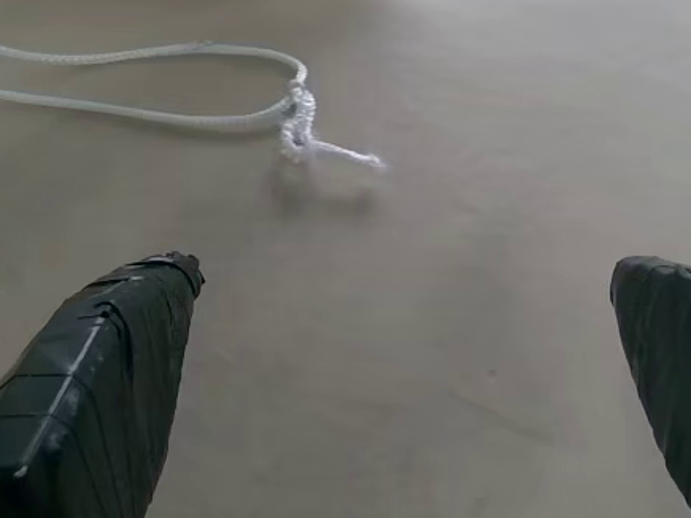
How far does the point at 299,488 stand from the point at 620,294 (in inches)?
2.51

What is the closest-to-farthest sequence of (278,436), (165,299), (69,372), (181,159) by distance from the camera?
(69,372) < (165,299) < (278,436) < (181,159)

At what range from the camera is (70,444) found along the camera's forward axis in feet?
0.197

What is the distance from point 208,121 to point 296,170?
1.18 inches

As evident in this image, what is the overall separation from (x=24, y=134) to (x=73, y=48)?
3.9 centimetres

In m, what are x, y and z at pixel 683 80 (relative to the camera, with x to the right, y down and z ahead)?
(0.108, -0.057, 0.198)

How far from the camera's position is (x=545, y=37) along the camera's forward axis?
0.680ft

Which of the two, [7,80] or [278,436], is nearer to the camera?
[278,436]

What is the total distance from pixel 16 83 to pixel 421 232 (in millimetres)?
123

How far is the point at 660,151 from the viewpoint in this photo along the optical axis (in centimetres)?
17.7

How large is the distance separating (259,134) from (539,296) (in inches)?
3.28

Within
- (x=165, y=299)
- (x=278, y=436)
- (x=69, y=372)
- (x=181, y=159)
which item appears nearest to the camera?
(x=69, y=372)

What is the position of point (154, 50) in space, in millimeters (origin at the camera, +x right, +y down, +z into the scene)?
(-58, -63, 187)

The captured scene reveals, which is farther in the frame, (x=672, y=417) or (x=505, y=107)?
(x=505, y=107)

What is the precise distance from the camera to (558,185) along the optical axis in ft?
0.547

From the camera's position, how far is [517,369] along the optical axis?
13.2cm

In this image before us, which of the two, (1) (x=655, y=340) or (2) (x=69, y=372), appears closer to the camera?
(2) (x=69, y=372)

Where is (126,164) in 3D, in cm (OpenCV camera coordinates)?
(-5.6, -2.4, 16.0)

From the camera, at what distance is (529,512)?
11.4cm

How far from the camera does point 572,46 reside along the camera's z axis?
205mm

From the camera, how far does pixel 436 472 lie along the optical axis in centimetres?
11.9

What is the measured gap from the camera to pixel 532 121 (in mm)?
181

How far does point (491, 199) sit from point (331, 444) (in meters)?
0.076
